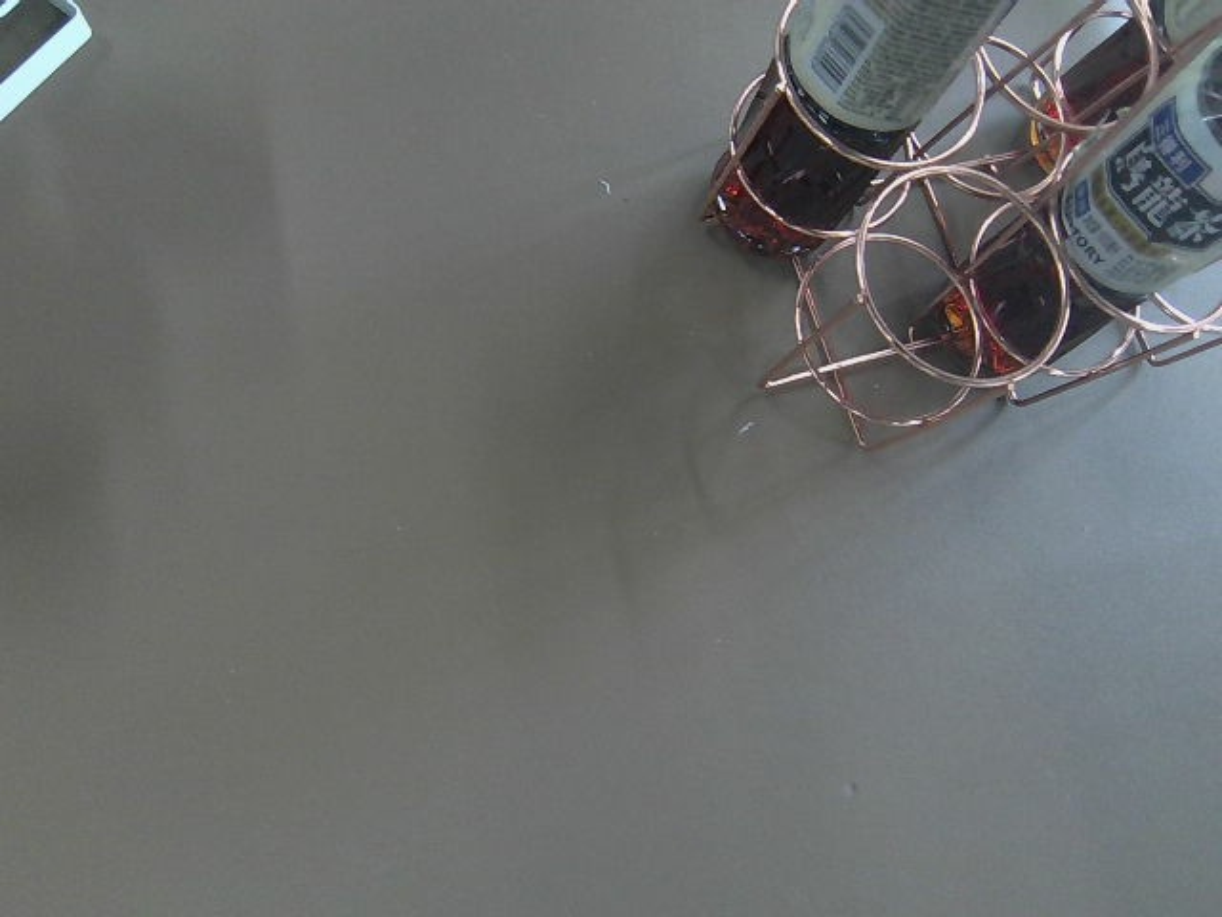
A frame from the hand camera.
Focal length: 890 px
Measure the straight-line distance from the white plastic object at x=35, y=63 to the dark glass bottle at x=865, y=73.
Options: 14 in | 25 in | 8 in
14 in
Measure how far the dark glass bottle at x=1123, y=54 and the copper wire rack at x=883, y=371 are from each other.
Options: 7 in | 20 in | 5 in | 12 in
7 in
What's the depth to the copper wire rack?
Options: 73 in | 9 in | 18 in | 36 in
18 in
